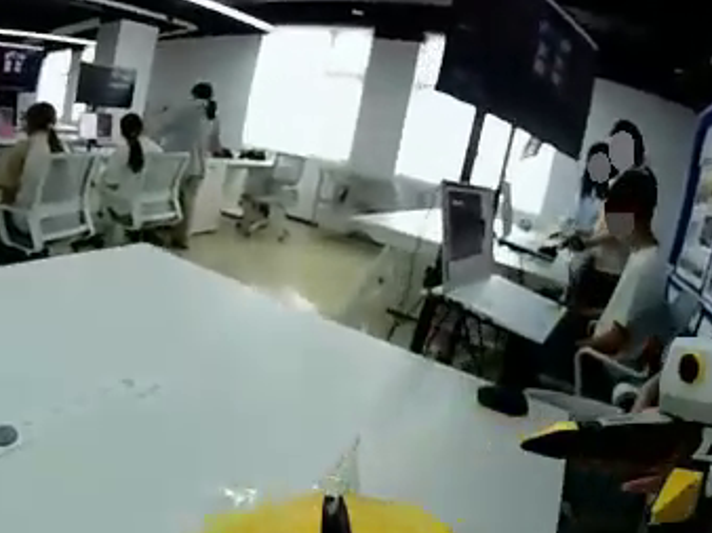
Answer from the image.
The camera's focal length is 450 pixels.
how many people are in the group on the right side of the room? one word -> three
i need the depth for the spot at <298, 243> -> 193.3 in
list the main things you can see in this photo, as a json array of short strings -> ["white table", "office chairs", "people", "windows", "wall or stand mounted screens", "desks", "yellow and black gripper parts"]
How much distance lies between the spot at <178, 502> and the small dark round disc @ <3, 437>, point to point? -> 9.4 in
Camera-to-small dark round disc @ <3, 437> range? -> 14.9 in
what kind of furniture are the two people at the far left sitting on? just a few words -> white office chairs
